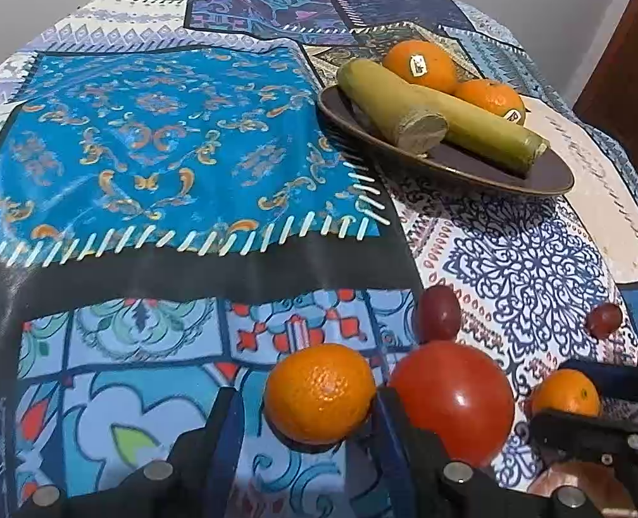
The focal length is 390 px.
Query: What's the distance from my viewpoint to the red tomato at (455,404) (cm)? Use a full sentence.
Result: The camera sees the red tomato at (455,404) at a depth of 10.8 centimetres.
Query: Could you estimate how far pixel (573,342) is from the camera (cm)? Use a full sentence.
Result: Along the camera's viewing axis, pixel (573,342) is 17.8 centimetres out.
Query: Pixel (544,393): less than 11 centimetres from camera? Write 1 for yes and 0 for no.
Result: 0
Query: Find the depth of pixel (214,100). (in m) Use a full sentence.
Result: The camera is separated from pixel (214,100) by 0.240 metres.
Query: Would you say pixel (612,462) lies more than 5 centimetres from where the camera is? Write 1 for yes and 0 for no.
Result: 1
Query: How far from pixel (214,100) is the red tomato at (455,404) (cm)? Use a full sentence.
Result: The red tomato at (455,404) and pixel (214,100) are 23.0 centimetres apart.
